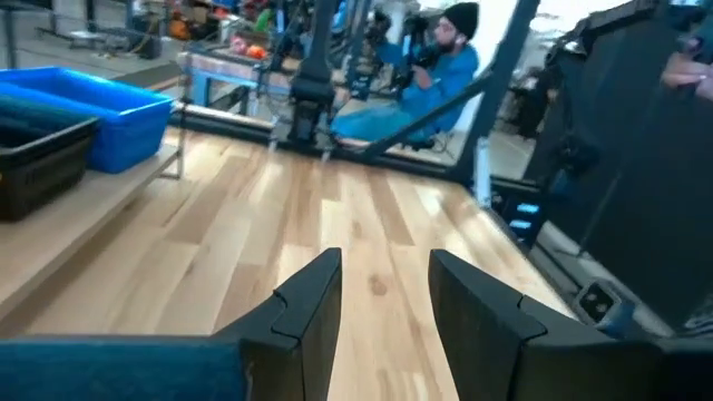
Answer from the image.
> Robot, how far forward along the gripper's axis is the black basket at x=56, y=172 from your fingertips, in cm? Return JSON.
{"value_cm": 20}
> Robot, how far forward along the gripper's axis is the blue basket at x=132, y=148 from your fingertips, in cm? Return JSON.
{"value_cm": 29}
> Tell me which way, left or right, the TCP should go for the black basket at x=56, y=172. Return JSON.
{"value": "left"}
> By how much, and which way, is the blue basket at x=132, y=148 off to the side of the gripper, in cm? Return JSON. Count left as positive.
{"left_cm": 26}
